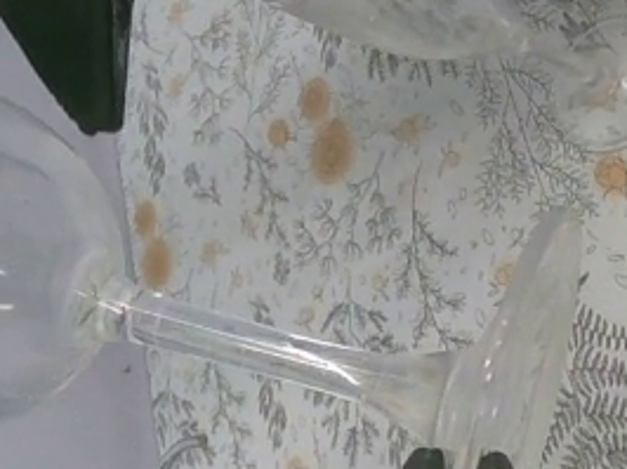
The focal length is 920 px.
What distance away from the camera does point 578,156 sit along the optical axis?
1.543ft

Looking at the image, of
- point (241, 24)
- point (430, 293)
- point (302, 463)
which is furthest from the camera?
point (241, 24)

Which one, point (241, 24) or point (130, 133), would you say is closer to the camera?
point (241, 24)

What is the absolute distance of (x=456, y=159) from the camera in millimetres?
532

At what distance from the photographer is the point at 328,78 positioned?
2.033 ft

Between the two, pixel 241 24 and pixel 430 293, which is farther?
pixel 241 24

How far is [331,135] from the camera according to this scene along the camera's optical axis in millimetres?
613

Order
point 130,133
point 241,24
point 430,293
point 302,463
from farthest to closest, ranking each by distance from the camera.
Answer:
point 130,133, point 241,24, point 302,463, point 430,293

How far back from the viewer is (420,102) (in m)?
0.558

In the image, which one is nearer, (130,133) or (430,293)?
(430,293)

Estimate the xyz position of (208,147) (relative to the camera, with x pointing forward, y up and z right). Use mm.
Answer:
(709, 62, -74)

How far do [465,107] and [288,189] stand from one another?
154mm

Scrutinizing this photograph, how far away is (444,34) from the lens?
35.8cm

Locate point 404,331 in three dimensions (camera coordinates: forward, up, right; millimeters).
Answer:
(546, -58, 54)

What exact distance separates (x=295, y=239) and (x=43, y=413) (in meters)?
0.235

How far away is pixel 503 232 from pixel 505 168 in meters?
0.035

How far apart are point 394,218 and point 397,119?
6.1cm

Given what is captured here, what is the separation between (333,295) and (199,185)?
0.170 metres

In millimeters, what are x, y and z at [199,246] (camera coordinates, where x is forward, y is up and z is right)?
(705, -10, -81)

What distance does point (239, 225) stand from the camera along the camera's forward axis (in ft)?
2.210

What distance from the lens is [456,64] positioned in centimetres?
54.0

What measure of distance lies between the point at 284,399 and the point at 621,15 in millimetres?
323

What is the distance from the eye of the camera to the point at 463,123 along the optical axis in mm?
532
